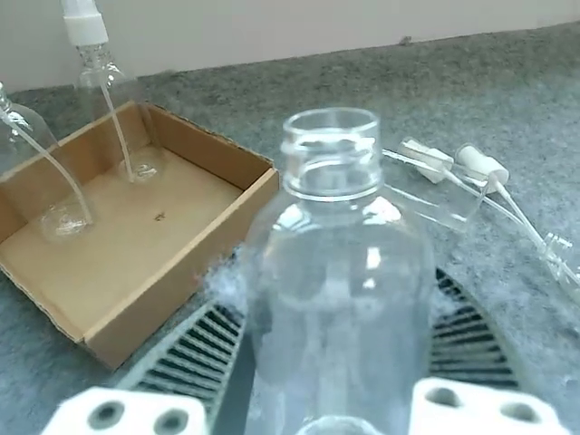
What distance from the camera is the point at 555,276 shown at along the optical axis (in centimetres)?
25.8

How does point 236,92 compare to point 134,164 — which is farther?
point 236,92

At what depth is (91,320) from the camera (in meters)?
0.246

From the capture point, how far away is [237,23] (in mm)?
414

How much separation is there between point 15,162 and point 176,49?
0.226 m

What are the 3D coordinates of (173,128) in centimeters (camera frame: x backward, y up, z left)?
(-32.6, 7.0, 9.2)

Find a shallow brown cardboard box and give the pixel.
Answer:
[182, 285]

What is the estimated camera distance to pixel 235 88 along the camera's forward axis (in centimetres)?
41.3

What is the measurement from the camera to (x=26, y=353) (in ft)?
0.774

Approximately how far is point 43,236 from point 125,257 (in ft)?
0.216

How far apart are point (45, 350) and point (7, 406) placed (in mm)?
33

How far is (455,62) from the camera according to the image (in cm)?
42.9

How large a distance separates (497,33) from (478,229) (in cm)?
30.1

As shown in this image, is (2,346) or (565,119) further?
(565,119)

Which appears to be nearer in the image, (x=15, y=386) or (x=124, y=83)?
(x=15, y=386)

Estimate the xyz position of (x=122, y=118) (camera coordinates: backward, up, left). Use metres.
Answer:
(-0.295, 0.071, 0.120)

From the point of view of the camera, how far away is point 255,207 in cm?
26.9

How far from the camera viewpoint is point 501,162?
33.0 cm
